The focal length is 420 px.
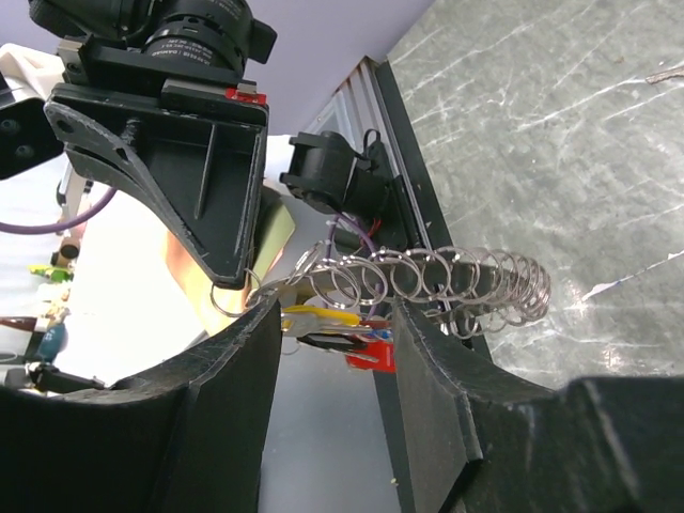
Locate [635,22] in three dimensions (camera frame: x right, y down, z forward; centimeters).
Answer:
(26.3, -21.3, 38.2)

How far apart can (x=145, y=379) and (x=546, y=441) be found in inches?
2.69

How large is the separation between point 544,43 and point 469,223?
0.696 feet

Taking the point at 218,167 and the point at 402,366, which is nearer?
the point at 402,366

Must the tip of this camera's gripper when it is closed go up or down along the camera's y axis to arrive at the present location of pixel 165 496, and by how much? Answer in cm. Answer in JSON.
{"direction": "down", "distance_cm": 1.8}

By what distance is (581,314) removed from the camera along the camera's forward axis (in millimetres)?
352

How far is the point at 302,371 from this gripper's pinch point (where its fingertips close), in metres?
0.511

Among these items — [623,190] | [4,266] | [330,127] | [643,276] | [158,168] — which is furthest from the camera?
[4,266]

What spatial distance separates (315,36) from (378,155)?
24.3 cm

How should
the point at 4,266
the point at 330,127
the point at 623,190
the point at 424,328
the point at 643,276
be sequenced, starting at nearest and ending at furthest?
the point at 424,328, the point at 643,276, the point at 623,190, the point at 330,127, the point at 4,266

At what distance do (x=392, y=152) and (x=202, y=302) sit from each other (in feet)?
1.666

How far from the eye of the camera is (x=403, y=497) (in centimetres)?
43.4

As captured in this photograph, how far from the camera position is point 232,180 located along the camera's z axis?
204mm

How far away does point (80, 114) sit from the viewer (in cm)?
19.1

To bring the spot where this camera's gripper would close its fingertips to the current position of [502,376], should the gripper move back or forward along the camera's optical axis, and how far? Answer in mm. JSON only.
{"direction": "back", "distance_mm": 71}

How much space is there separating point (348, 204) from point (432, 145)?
13.4 cm

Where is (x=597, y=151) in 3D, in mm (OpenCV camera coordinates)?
(225, -93, 377)

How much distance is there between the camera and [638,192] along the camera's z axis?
343mm

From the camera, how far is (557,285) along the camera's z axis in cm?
37.4

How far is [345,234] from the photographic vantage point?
62.9cm

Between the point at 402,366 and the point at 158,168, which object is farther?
the point at 158,168

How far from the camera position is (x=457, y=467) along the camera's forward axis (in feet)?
0.198

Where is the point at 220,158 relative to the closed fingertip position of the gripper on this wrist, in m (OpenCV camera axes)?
(-0.059, -0.066, 0.059)

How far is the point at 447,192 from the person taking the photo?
507mm

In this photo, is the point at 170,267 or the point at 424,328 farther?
the point at 170,267

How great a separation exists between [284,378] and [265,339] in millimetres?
576

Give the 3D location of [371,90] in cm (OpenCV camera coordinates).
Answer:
(3.5, -27.2, 69.4)
